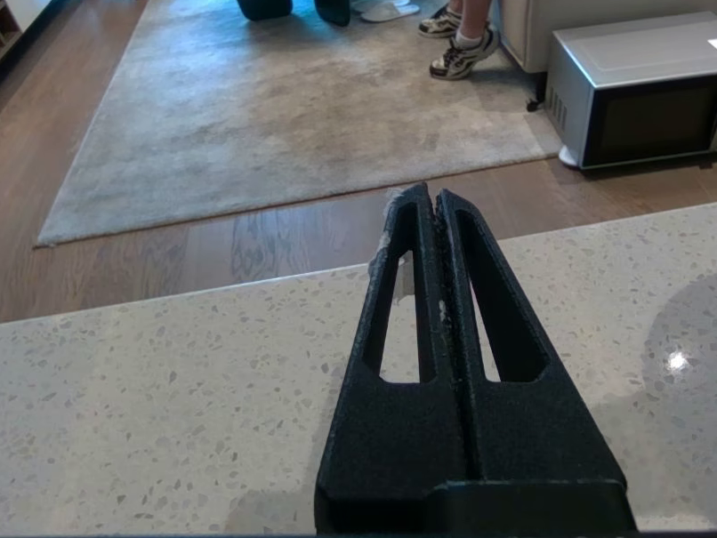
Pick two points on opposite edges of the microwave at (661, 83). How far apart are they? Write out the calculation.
Real span ≈ 42.1 cm
Edge pixels: (654, 19), (671, 157)
Apparent span = √((671 - 654)² + (157 - 19)²) = 139 px
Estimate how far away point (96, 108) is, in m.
2.310
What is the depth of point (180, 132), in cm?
209.5
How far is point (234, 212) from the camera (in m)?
1.708
